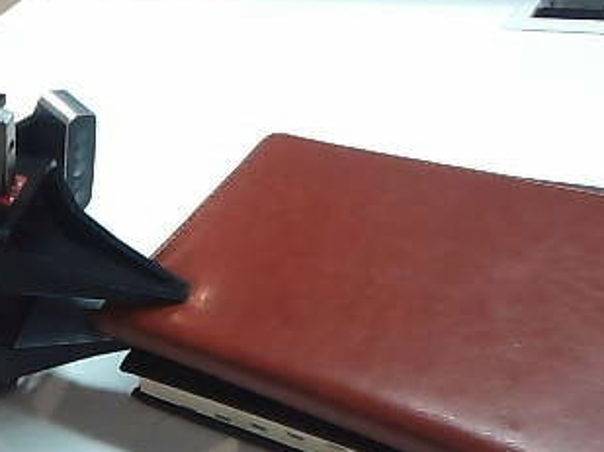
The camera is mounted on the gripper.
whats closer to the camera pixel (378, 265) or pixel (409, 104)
pixel (378, 265)
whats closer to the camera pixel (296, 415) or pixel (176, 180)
pixel (296, 415)
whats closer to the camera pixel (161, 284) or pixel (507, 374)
pixel (507, 374)
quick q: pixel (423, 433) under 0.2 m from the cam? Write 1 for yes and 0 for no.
0
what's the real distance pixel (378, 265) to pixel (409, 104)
~0.20 m
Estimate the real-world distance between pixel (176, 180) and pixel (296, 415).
~0.23 m
